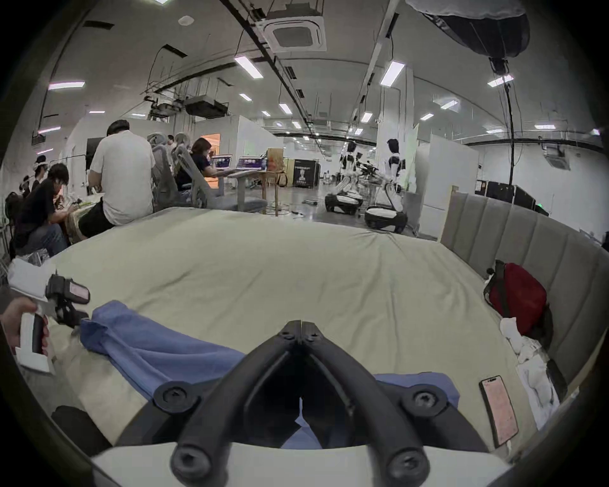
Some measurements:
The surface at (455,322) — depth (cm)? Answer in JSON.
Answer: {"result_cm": 33.0}
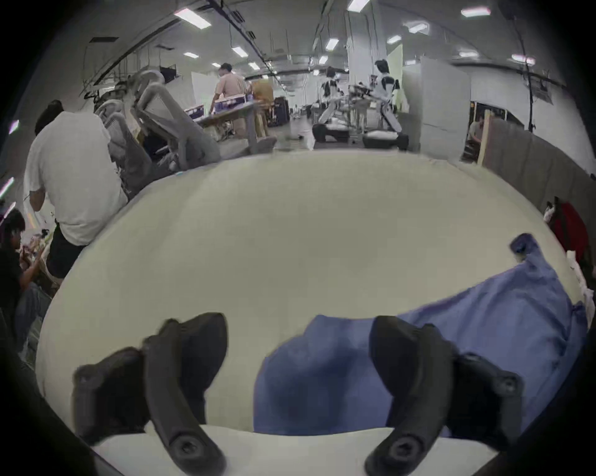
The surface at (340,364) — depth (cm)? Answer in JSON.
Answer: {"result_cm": 12.3}
